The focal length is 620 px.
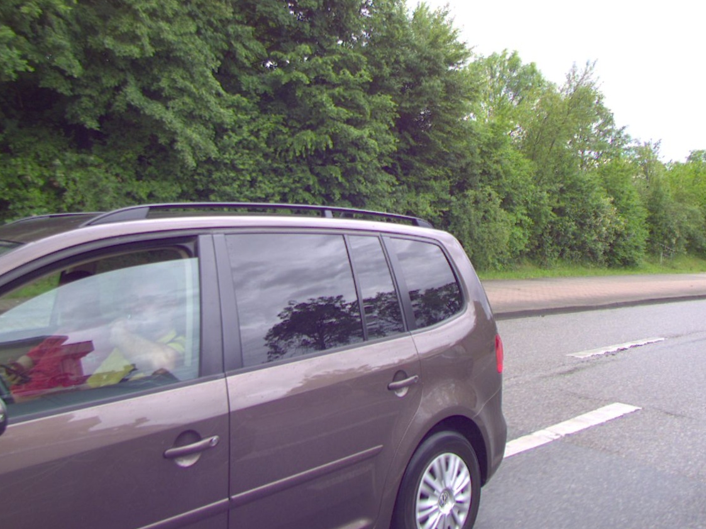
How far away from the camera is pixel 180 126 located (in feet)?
47.7

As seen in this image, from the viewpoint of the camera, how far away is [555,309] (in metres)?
14.0

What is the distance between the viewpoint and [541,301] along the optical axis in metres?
14.7

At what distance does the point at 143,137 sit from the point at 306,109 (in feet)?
15.4

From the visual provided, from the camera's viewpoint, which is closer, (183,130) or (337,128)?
(183,130)

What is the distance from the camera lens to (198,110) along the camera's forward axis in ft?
48.8

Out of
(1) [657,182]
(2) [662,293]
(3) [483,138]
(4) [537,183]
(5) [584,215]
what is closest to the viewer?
(2) [662,293]

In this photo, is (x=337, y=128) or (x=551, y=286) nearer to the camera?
(x=337, y=128)

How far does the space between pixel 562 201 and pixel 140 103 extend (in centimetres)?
1849

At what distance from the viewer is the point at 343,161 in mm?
17779

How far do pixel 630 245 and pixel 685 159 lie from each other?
777 inches

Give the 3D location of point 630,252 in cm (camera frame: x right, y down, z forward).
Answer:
(1307, -58, 3009)

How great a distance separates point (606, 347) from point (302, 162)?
10.4m

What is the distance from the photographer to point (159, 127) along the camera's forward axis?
14.7 meters

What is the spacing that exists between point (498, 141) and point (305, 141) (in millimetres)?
10375

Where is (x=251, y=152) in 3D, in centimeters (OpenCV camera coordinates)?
(-278, -293, 1683)

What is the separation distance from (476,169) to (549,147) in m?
7.66

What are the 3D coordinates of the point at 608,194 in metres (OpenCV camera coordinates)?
(12.23, -3.26, 30.44)

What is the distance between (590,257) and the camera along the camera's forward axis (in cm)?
2937

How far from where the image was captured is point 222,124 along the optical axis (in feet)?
53.7

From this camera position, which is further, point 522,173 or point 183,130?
point 522,173

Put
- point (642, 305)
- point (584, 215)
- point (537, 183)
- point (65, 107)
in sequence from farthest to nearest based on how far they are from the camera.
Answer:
point (584, 215) → point (537, 183) → point (642, 305) → point (65, 107)

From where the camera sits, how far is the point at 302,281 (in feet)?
12.0
